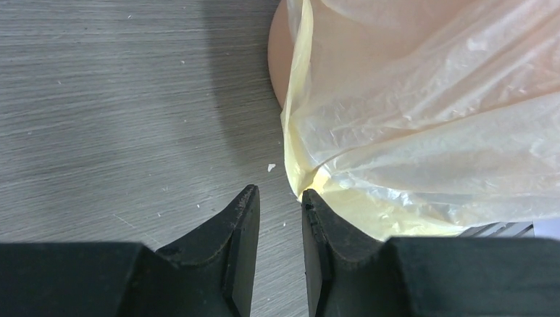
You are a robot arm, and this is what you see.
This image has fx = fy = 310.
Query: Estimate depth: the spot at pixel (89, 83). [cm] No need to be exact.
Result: ~25 cm
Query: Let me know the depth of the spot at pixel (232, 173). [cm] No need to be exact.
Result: ~31 cm
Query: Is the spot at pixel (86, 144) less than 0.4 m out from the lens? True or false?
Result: True
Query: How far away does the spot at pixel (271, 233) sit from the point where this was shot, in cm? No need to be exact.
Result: ~33 cm
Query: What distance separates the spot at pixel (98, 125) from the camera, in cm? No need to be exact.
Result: ~25 cm
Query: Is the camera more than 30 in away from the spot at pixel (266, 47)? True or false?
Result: False
